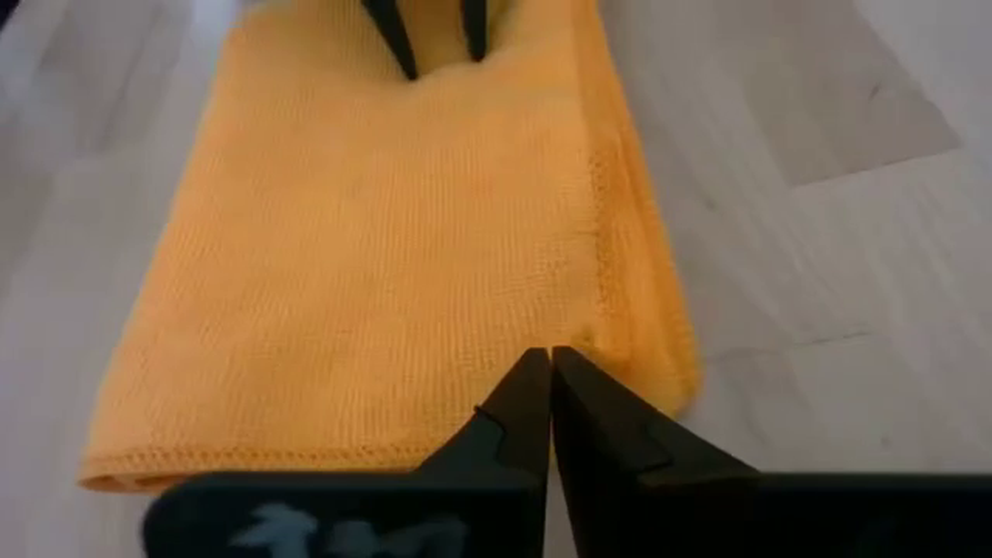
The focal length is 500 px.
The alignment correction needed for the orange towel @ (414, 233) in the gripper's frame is 0.04m left and 0.02m up.
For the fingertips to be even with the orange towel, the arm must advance 0.05m.
